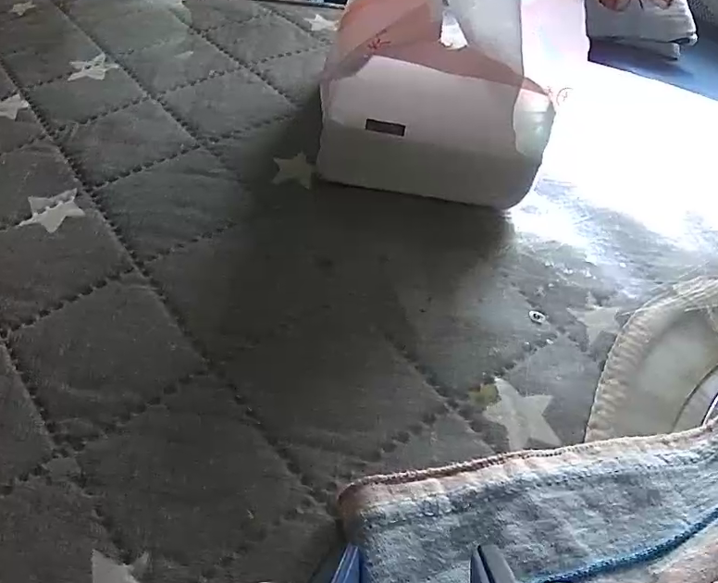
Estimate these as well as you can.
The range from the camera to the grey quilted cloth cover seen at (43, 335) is 8 in.
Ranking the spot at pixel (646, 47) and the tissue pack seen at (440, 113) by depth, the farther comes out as the spot at pixel (646, 47).
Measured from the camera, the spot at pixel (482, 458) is 8 in away.
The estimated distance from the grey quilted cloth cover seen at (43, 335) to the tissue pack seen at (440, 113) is 6 in.
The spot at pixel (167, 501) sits 7 in from the camera.
